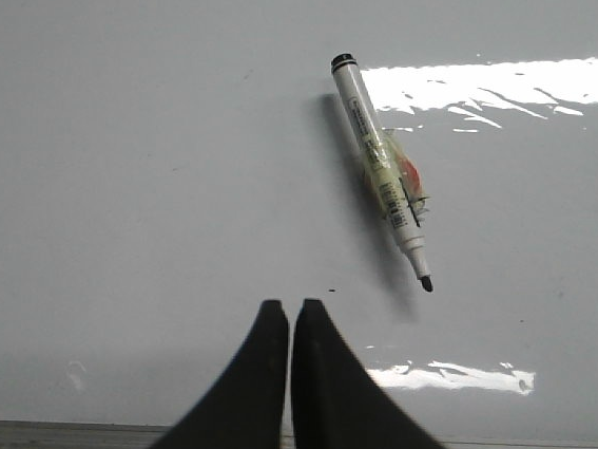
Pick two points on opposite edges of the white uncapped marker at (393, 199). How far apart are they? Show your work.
True size ≈ 13.3 cm
Endpoints: (336, 57), (431, 290)
Apparent size = √((431 − 336)² + (290 − 57)²) = 252 px
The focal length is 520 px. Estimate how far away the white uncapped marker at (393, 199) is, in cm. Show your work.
Distance = focal length × true size ÷ apparent size = 520 × 13.3 ÷ 252 = 27.4 cm
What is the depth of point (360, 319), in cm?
26.7
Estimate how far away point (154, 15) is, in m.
0.328
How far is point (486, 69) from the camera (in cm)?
31.3
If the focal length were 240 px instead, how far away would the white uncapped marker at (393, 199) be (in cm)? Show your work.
Distance = focal length × true size ÷ apparent size = 240 × 13.3 ÷ 252 = 12.7 cm
